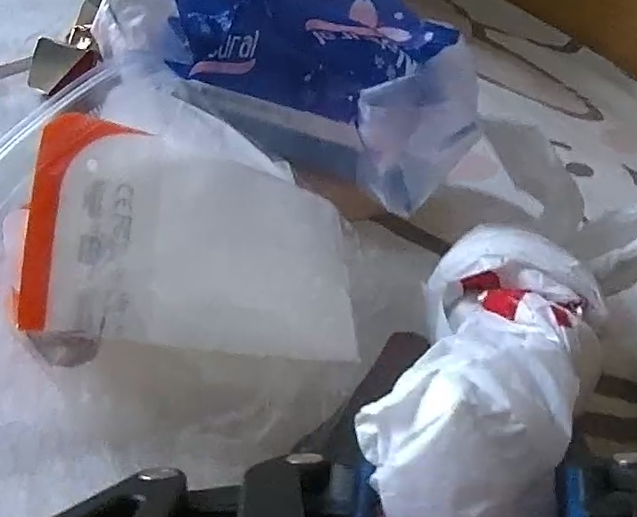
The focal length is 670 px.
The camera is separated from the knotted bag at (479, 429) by 0.11 meters.
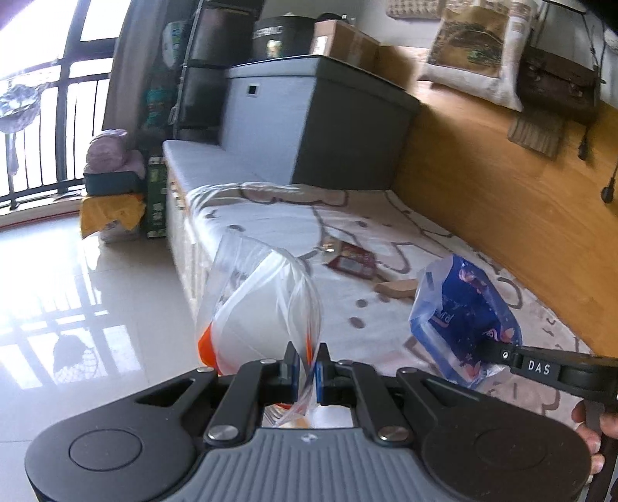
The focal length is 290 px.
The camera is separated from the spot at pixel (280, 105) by 0.65 meters.
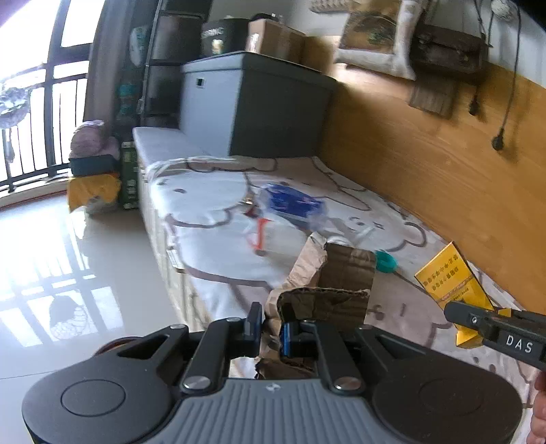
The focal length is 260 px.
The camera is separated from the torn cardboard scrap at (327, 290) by 0.14 meters.
